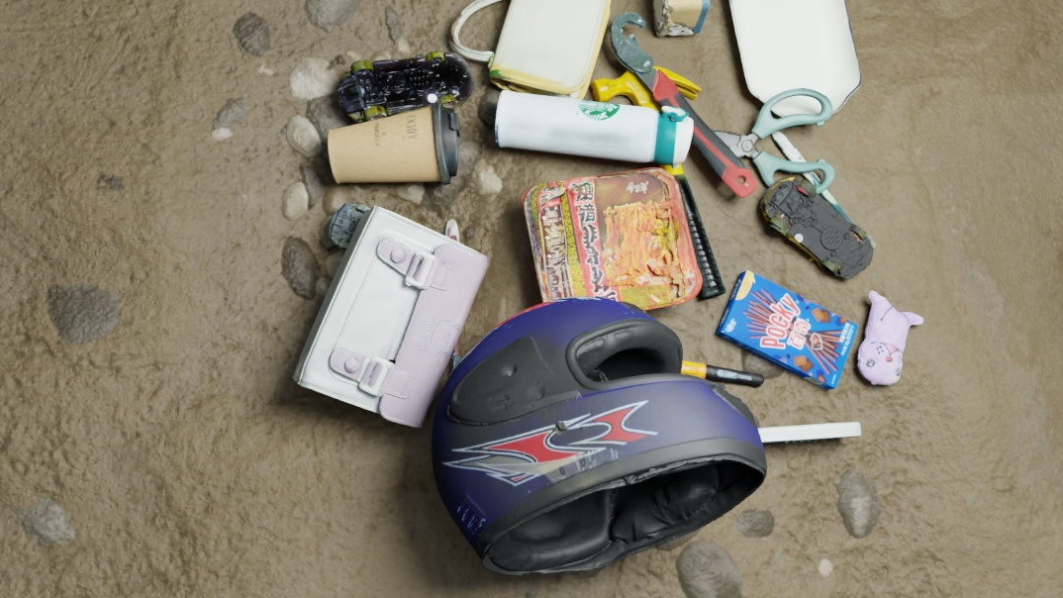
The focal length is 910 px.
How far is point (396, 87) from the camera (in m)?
1.03
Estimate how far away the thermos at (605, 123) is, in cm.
105.4
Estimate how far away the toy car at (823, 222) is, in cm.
111.7
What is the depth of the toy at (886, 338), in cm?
110.8
